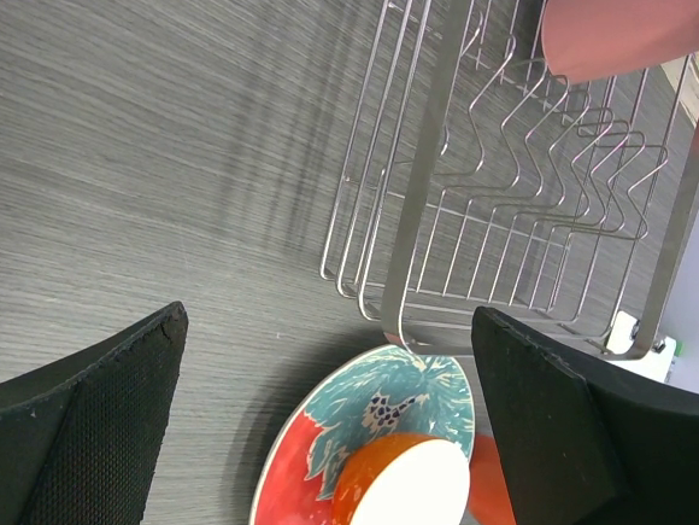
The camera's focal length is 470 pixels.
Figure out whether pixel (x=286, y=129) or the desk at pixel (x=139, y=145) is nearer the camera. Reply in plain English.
The desk at pixel (x=139, y=145), I think.
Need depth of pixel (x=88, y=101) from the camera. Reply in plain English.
Looks like 225 mm.
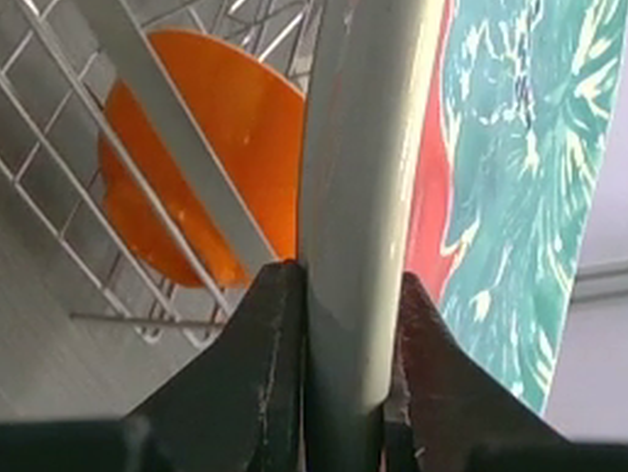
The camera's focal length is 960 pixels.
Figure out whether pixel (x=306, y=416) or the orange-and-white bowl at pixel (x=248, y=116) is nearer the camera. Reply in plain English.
Pixel (x=306, y=416), I think.
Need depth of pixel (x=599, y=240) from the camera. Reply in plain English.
Looks like 912 mm.
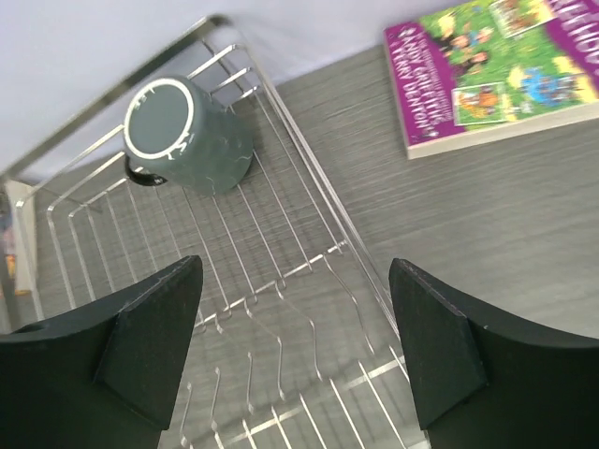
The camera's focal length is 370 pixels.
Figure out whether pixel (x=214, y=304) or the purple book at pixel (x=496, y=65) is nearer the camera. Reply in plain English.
The purple book at pixel (x=496, y=65), I think.
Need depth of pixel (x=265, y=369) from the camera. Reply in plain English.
Looks like 356 mm.
